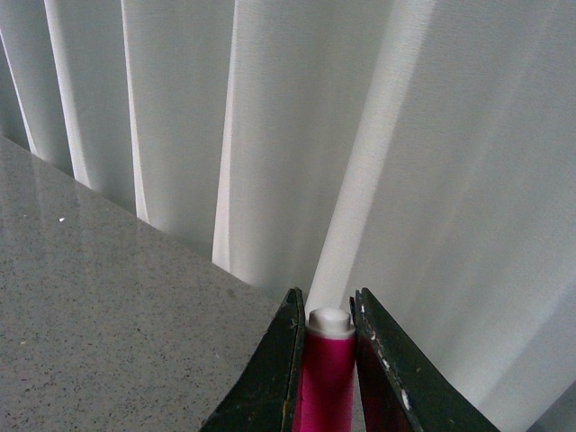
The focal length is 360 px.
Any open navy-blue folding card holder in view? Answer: No.
Is the camera more than 6 centimetres away from point 282,326? Answer: Yes.
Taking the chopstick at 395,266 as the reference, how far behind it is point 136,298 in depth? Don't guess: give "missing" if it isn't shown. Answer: missing
At which pixel can you see the pink pen, and how far away, in centimeters? Don't guess: give "missing" if it isn't shown. Answer: 323,378, 8.7 centimetres
what is distance of point 52,406 to the camera Answer: 28.1 centimetres.
